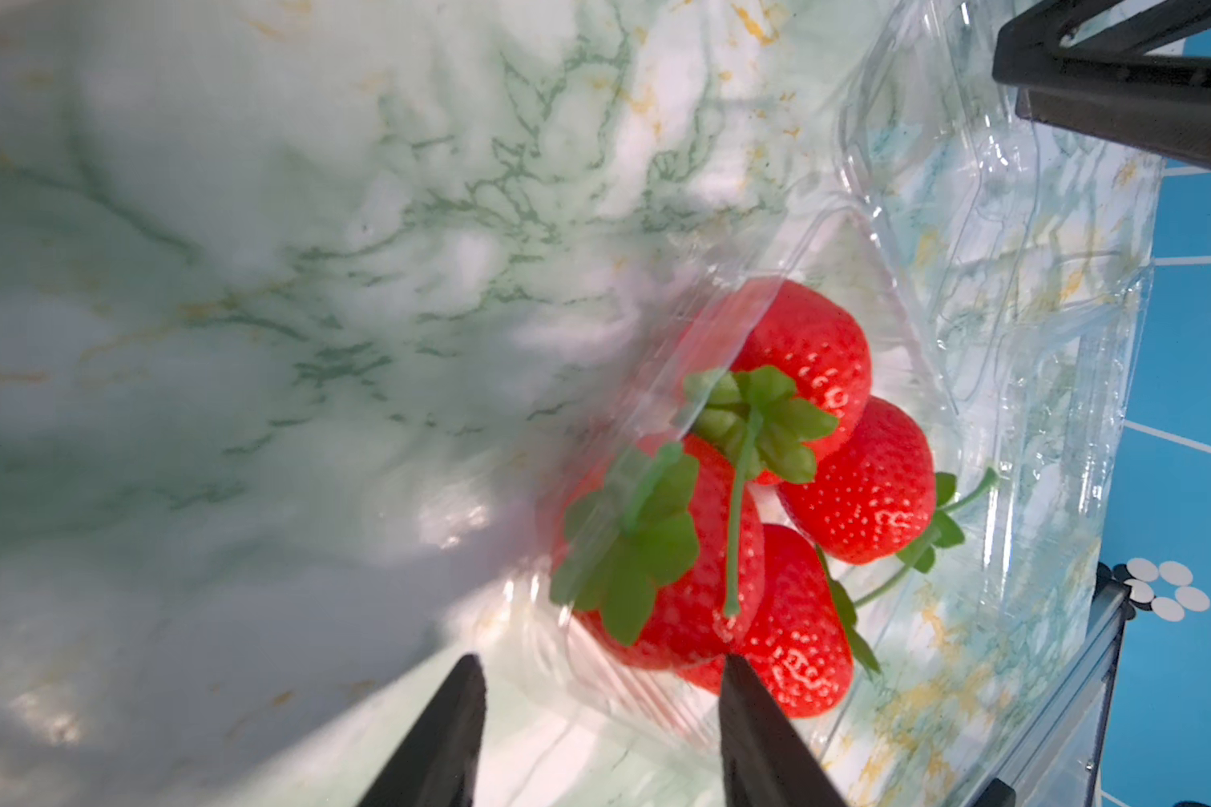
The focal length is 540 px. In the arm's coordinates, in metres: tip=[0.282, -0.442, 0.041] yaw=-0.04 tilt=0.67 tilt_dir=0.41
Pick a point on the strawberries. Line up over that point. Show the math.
Strawberries: pixel (796, 510)
Spot straight below the gripper: (526, 620)
Error right in the image: about 0.063 m
Error up in the image: about 0.014 m
Image right, in the arm's axes = (cos(yaw), sin(yaw)) = (cos(-0.04), sin(-0.04)) = (0.999, -0.040)
Image up, in the arm's axes = (-sin(yaw), cos(yaw)) = (0.040, 0.999)
Move = error right * image right + error up * image up = 0.063 * (0.999, -0.040) + 0.014 * (0.040, 0.999) = (0.063, 0.011) m
Target = tip + move = (0.282, -0.442) + (0.063, 0.011) = (0.345, -0.431) m
Distance to move = sqrt(0.063^2 + 0.011^2) = 0.064 m
Lined up before moving (within 0.02 m)? 0.064 >= 0.02, so no
